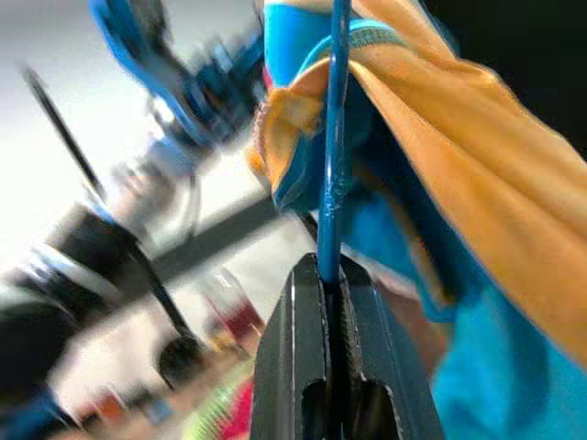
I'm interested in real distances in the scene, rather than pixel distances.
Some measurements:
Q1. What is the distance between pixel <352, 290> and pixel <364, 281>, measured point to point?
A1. 0.5 cm

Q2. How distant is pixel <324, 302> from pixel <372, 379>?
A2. 1.9 cm

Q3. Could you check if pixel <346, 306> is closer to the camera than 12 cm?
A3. Yep

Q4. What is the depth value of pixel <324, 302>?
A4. 7.9 cm

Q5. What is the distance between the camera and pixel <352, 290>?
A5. 8.3 cm

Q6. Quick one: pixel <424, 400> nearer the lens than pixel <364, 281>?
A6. Yep

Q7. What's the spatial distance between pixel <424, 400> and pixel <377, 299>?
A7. 2.3 cm

